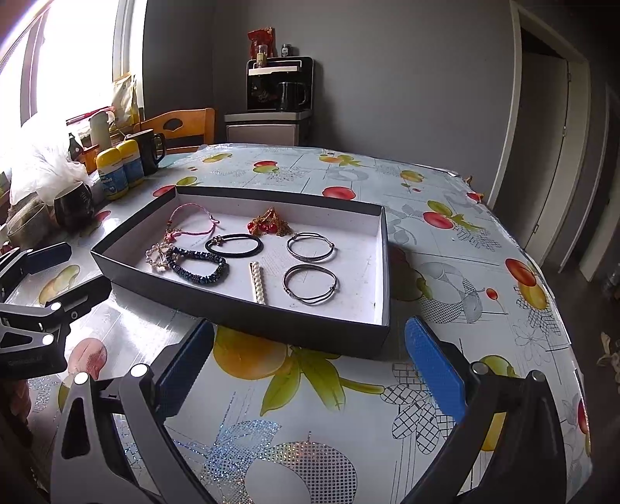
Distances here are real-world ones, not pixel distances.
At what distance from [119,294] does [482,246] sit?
18.09 inches

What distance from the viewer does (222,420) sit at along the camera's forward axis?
0.116m

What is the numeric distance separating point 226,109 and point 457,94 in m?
1.465

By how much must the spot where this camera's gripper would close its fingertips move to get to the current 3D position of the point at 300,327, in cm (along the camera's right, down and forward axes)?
(-0.5, 1.0, 1.8)

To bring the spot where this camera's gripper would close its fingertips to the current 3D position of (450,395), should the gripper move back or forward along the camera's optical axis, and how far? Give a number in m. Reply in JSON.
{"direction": "back", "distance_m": 0.069}

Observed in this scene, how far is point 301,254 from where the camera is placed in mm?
246

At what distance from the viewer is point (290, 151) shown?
0.600 m

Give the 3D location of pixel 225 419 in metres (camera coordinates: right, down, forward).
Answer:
(-0.051, 0.104, 0.117)

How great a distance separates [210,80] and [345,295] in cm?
168.1

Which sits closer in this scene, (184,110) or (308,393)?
(308,393)

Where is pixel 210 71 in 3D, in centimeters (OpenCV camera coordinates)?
(-64.0, -121.7, 114.5)

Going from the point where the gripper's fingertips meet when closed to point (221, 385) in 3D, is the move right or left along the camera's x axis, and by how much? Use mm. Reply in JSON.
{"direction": "left", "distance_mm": 59}

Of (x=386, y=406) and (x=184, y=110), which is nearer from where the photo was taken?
(x=386, y=406)

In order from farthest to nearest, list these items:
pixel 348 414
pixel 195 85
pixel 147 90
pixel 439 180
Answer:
pixel 195 85 → pixel 147 90 → pixel 439 180 → pixel 348 414

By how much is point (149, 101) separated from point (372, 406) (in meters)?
1.374

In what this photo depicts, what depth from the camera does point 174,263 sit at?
218 mm

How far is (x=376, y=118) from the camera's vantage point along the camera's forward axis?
3.935ft

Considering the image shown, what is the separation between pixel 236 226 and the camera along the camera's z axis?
0.944ft

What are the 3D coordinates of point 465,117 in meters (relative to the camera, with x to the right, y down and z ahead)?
(0.961, -0.825, 1.026)

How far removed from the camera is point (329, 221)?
0.284 m

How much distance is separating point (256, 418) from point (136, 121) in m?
1.193

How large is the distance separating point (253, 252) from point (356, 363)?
0.150 meters

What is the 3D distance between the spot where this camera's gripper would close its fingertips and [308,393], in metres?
0.054

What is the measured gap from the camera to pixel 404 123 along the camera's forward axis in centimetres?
117.1

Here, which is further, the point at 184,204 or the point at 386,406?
the point at 184,204

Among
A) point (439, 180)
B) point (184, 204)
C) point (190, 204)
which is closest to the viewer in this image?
point (190, 204)

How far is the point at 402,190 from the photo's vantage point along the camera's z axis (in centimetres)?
41.6
